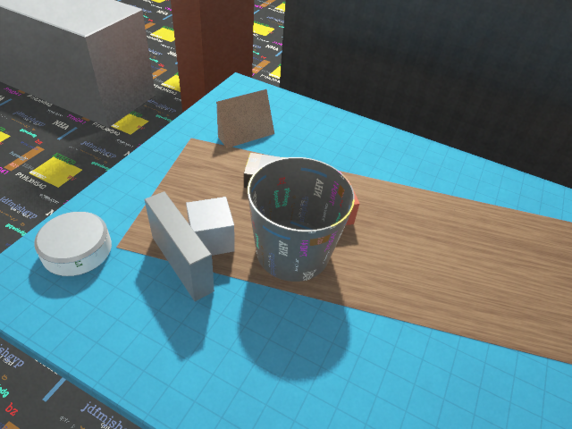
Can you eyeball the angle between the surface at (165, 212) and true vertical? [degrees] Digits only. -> 90
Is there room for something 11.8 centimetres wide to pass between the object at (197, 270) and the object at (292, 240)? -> no
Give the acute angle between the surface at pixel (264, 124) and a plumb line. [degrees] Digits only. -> 26
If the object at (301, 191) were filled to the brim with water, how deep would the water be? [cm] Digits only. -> 10.4
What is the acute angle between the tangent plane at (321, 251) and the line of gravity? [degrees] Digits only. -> 7
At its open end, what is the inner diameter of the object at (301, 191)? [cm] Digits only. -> 12.3
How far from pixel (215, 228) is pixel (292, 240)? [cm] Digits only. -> 11.2
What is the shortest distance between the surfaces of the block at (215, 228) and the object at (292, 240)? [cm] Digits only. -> 2.2
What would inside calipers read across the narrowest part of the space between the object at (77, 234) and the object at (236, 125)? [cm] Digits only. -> 24.7
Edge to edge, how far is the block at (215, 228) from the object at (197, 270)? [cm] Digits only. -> 0.4
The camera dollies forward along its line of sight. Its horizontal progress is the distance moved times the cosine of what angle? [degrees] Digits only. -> 46
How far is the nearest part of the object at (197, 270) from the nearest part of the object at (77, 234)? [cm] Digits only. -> 5.2
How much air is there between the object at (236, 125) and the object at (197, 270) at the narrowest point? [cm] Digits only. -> 19.8
